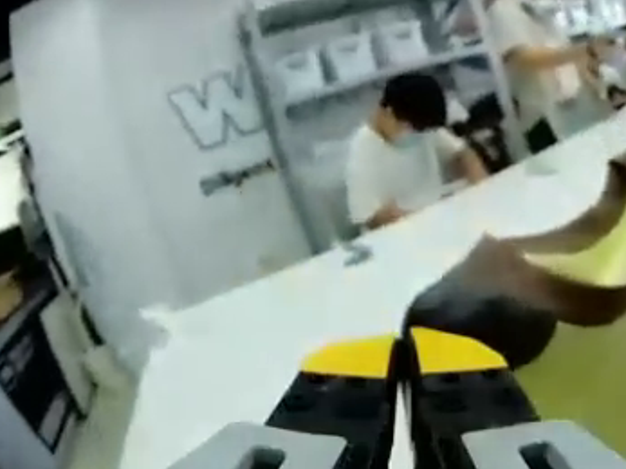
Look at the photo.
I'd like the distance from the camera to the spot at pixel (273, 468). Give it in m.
0.066 m.

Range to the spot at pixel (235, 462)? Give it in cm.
6.1 cm.

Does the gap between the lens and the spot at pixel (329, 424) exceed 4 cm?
Yes.

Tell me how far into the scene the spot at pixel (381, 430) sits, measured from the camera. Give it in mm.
70 mm.

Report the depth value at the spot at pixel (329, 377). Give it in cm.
9.1 cm.

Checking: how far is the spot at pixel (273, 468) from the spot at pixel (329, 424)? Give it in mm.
15 mm.

